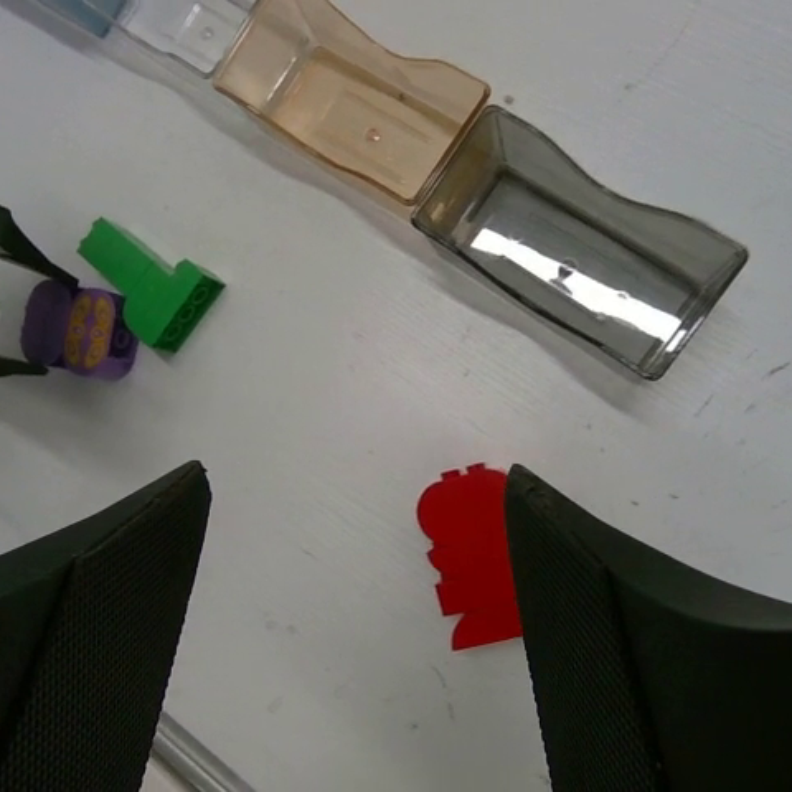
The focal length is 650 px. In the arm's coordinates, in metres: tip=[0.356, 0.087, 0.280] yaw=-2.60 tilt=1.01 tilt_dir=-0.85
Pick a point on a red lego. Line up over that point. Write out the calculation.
Red lego: at (467, 553)
Where the gripper would land: (480, 473)
Gap right in the image ≈ -0.007 m
Gap up in the image ≈ -0.046 m
Image right, in the arm's axes = (cos(yaw), sin(yaw)) = (cos(-2.60), sin(-2.60)) = (-0.857, -0.516)
Image up, in the arm's axes = (-sin(yaw), cos(yaw)) = (0.516, -0.857)
Move = gap right × image right + gap up × image up = -0.007 × (-0.857, -0.516) + (-0.046) × (0.516, -0.857) = (-0.018, 0.043) m
Target = tip + move = (0.356, 0.087) + (-0.018, 0.043) = (0.338, 0.130) m
Length of the move = √((-0.018)² + 0.043²) = 0.047 m
Lined up before the move (within 0.02 m)? 0.047 ≥ 0.02, so no
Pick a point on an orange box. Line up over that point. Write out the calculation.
Orange box: at (348, 99)
Where the gripper would land: (480, 473)
Gap right in the image ≈ -0.092 m
Gap up in the image ≈ 0.256 m
Image right, in the arm's axes = (cos(yaw), sin(yaw)) = (cos(-2.60), sin(-2.60)) = (-0.857, -0.516)
Image up, in the arm's axes = (-sin(yaw), cos(yaw)) = (0.516, -0.857)
Move = gap right × image right + gap up × image up = -0.092 × (-0.857, -0.516) + 0.256 × (0.516, -0.857) = (0.211, -0.172) m
Target = tip + move = (0.356, 0.087) + (0.211, -0.172) = (0.567, -0.085) m
Length of the move = √(0.211² + (-0.172)²) = 0.272 m
Lined up before the move (within 0.02 m)? 0.272 ≥ 0.02, so no
